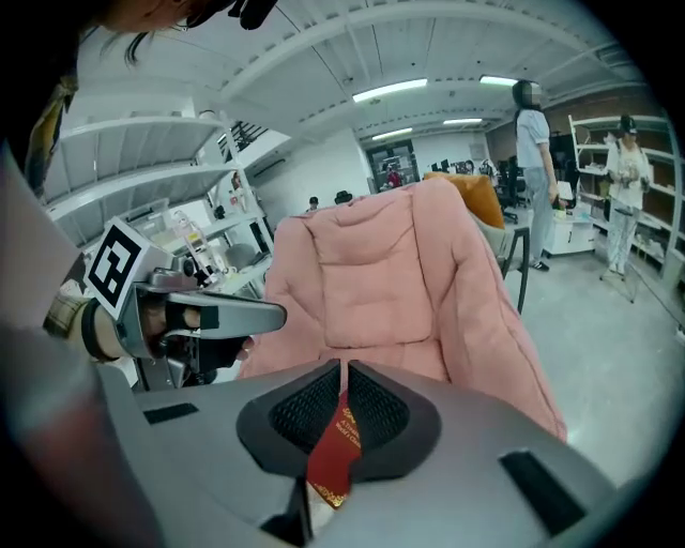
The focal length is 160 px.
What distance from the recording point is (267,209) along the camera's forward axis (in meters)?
4.61

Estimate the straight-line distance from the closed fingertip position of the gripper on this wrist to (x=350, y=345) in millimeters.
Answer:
436

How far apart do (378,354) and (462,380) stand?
0.27m

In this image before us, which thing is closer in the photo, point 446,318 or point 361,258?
point 446,318

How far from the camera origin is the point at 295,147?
3.51m

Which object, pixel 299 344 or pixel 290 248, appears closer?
pixel 299 344

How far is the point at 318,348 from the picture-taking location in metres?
0.49

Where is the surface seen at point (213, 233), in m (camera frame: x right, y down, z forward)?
(-0.852, -0.271, 0.879)

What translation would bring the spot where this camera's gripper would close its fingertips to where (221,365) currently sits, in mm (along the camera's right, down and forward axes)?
(-131, 50, 35)

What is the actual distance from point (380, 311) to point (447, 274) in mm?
236

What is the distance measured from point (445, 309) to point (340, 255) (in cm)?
36.3

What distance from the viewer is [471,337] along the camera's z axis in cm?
24.3

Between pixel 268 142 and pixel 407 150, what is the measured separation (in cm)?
402.4

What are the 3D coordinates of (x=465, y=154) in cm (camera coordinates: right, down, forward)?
(383.7, -375.6, 357.0)

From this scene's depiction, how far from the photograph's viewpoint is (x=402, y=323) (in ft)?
1.52

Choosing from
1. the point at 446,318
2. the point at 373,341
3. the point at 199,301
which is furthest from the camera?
the point at 373,341

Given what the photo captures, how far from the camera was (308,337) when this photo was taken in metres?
0.47

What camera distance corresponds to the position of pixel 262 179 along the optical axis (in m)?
4.12

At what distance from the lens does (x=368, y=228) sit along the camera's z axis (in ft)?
1.67

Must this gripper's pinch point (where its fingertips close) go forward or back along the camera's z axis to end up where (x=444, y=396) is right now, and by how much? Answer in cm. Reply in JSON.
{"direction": "back", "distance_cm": 5.1}

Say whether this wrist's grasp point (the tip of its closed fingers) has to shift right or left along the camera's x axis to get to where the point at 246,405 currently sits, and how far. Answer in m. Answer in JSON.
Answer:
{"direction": "left", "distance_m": 0.032}

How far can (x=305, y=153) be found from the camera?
3685 millimetres

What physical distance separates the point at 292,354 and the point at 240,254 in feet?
3.72

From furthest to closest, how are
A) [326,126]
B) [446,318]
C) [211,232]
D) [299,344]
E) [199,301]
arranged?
[326,126], [211,232], [299,344], [446,318], [199,301]

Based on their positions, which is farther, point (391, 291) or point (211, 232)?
point (211, 232)

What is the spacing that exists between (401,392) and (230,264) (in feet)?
4.43

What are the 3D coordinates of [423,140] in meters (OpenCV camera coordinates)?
(2.503, -4.142, 3.784)
